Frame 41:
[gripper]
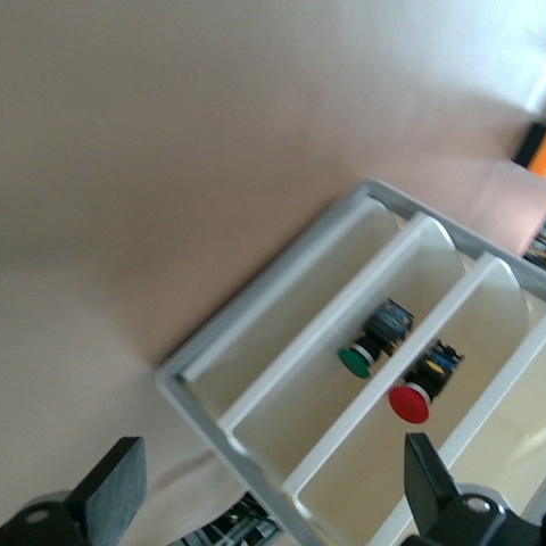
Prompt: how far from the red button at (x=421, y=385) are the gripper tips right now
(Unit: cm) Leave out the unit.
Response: 23.7

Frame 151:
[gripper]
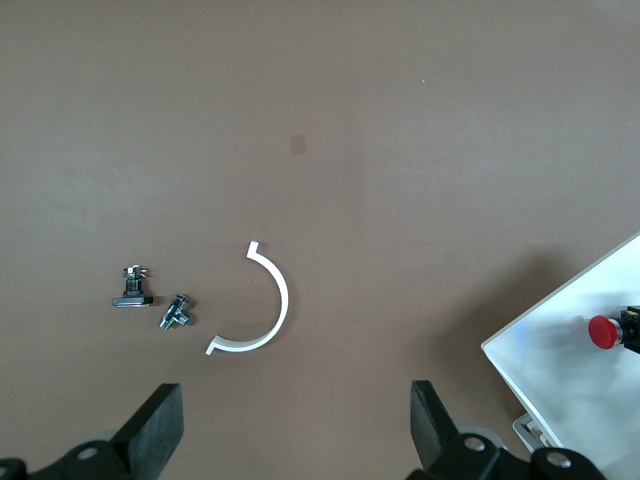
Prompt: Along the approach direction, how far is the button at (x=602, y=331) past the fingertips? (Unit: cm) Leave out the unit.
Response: 28.4

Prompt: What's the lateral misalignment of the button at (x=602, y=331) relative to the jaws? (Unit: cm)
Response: right: 33.9

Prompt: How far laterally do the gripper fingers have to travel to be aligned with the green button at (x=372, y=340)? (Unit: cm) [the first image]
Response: right: 7.3

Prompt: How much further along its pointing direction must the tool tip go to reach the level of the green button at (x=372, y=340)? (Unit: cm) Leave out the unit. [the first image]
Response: 24.7

